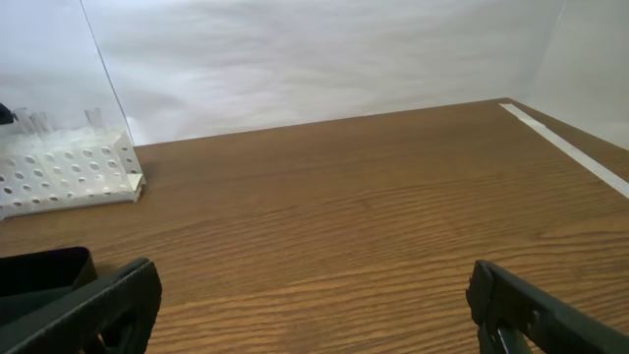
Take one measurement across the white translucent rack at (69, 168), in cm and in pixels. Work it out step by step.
True size: about 10.3 cm
Opposite edges: (63, 130), (73, 206)
Size in pixels = sqrt((73 - 63)^2 + (206 - 130)^2) = 77 px
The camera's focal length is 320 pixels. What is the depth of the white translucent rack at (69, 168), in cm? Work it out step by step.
Distance from the camera = focal length * true size / size in pixels = 320 * 10.3 / 77 = 42.8 cm
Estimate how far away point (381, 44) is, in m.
0.580
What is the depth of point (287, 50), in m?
0.557
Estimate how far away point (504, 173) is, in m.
0.446
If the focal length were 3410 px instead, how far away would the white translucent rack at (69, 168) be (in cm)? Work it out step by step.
Distance from the camera = focal length * true size / size in pixels = 3410 * 10.3 / 77 = 456.1 cm
